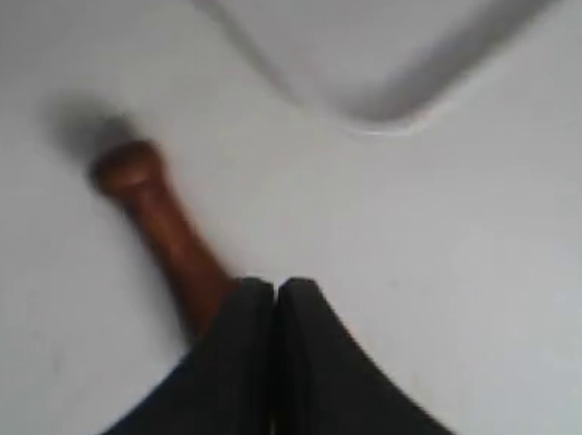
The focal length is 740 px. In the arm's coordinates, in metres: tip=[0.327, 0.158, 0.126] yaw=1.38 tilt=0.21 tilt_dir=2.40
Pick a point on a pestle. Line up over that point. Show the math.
Pestle: at (159, 221)
Where the gripper would land: (220, 195)
Gap right in the image ≈ -0.020 m
Gap up in the image ≈ -0.008 m
Image right, in the arm's axes = (cos(yaw), sin(yaw)) = (cos(1.38), sin(1.38)) = (0.190, 0.982)
Image up, in the arm's axes = (-sin(yaw), cos(yaw)) = (-0.982, 0.190)
Move = gap right × image right + gap up × image up = -0.020 × (0.190, 0.982) + (-0.008) × (-0.982, 0.190) = (0.004, -0.021) m
New position = tip + move = (0.327, 0.158) + (0.004, -0.021) = (0.331, 0.137) m
Length of the move = √(0.004² + (-0.021)²) = 0.021 m
Lined up before the move (within 0.02 m)? 0.021 ≥ 0.02, so no
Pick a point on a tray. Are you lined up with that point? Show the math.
Tray: at (386, 111)
Where the gripper would land: (220, 195)
Gap right in the image ≈ 0.055 m
Gap up in the image ≈ 0.029 m
Image right, in the arm's axes = (cos(yaw), sin(yaw)) = (cos(1.38), sin(1.38)) = (0.190, 0.982)
Image up, in the arm's axes = (-sin(yaw), cos(yaw)) = (-0.982, 0.190)
Move = gap right × image right + gap up × image up = 0.055 × (0.190, 0.982) + 0.029 × (-0.982, 0.190) = (-0.018, 0.060) m
New position = tip + move = (0.327, 0.158) + (-0.018, 0.060) = (0.309, 0.218) m
Length of the move = √((-0.018)² + 0.060²) = 0.063 m
Lined up (within 0.02 m)? 0.063 ≥ 0.02, so no
